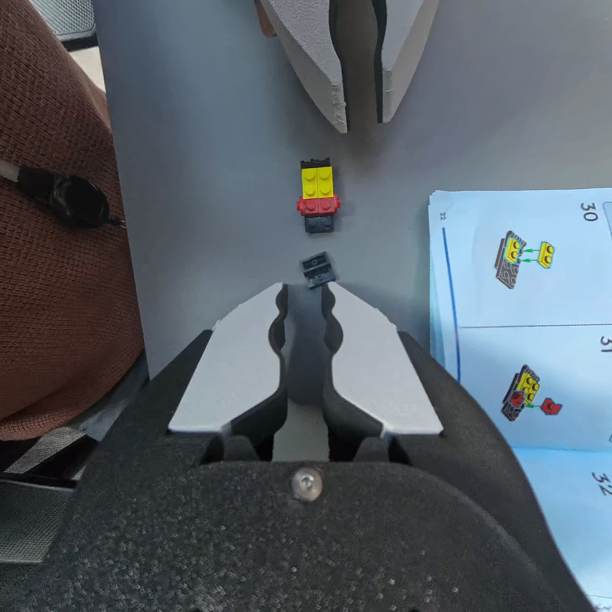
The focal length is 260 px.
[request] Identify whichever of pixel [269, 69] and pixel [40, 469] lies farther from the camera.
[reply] Pixel [40, 469]
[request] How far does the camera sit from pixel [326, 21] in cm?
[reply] Around 9.2 cm
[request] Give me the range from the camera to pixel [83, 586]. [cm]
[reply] Around 3.8 cm
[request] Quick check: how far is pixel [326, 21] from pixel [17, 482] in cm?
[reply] Around 48.1 cm
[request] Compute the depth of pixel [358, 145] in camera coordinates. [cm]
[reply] Around 14.4 cm
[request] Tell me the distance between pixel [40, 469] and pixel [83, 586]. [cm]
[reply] Around 47.2 cm
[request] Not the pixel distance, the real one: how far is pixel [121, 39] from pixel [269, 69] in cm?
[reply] Around 9.4 cm
